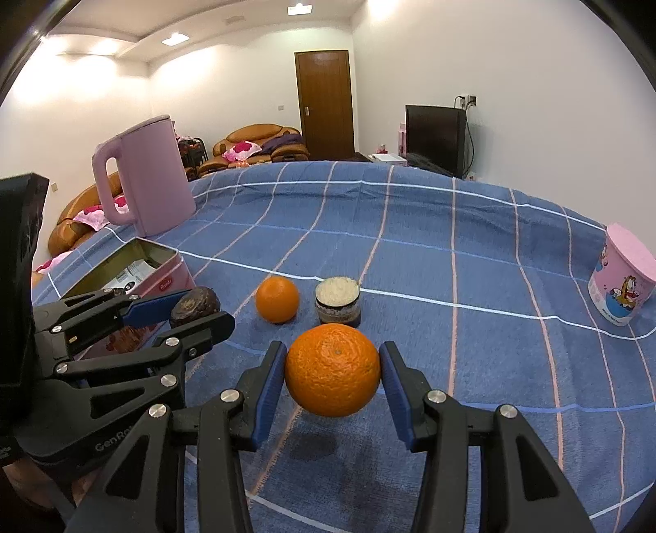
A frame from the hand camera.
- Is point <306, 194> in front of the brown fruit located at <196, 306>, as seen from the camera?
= Nope
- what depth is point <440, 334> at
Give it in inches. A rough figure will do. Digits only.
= 7
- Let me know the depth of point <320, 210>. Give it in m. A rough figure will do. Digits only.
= 0.34
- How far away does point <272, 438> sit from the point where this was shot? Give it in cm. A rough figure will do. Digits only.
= 13
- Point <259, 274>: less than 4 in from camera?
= Nope
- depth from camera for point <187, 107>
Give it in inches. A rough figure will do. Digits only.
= 116
